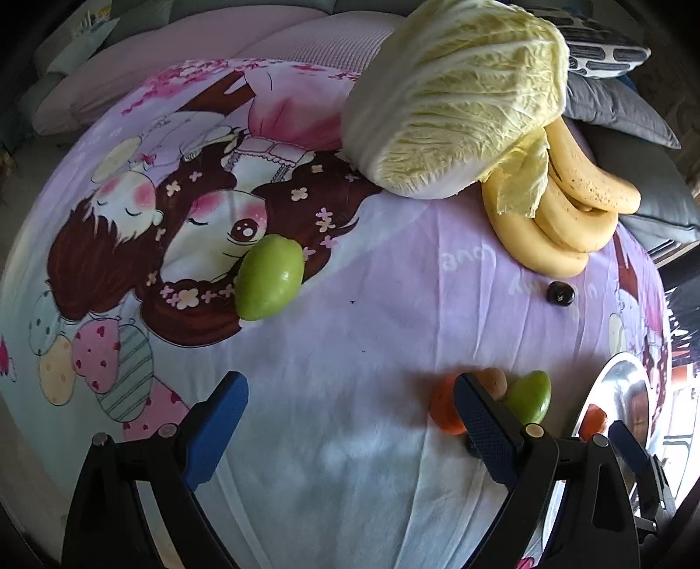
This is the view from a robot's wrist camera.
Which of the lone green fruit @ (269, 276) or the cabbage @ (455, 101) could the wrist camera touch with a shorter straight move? the cabbage
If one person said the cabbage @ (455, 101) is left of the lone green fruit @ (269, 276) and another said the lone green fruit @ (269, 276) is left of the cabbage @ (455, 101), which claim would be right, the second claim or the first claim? the second claim
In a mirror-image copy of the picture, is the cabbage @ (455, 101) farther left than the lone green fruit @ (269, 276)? yes
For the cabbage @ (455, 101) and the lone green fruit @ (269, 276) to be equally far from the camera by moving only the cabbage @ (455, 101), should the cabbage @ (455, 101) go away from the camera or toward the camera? away from the camera
